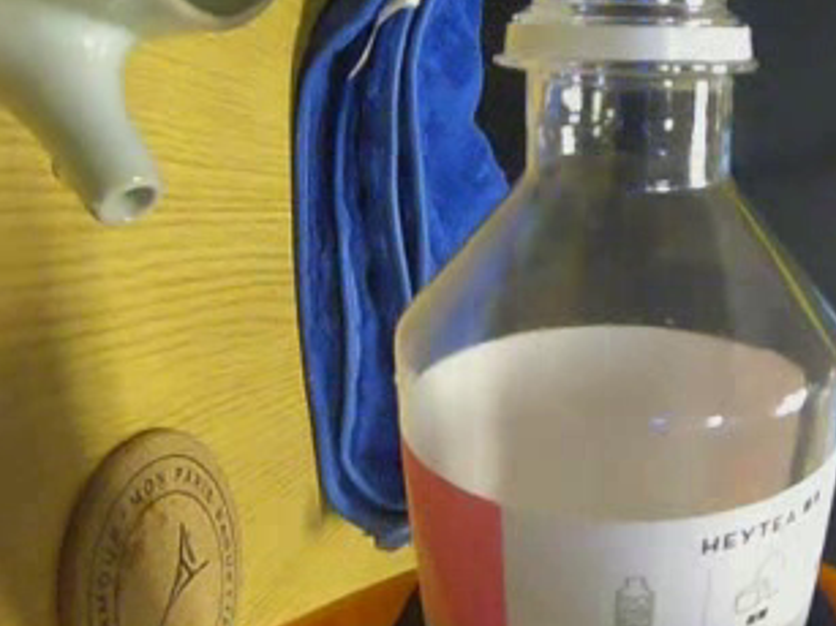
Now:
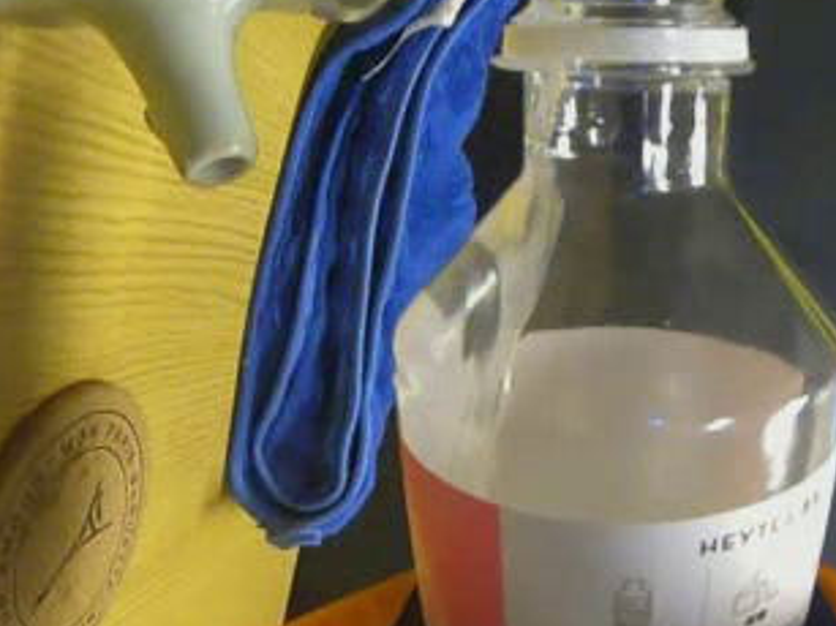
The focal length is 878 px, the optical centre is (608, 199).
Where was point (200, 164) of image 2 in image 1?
[108, 203]
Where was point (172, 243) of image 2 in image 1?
[197, 281]
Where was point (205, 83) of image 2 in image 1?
[99, 126]
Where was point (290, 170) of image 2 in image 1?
[300, 180]
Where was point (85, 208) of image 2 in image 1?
[93, 268]
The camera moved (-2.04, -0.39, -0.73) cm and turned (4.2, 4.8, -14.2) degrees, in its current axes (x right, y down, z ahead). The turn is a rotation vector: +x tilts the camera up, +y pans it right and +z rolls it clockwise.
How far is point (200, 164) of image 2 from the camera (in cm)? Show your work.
Match in image 1: (108, 203)
Lens distortion: too large to triangulate
Estimated depth ≈ 10.4 cm
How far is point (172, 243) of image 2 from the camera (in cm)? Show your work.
Match in image 1: (197, 281)
Lens distortion: too large to triangulate
Estimated depth ≈ 23.9 cm
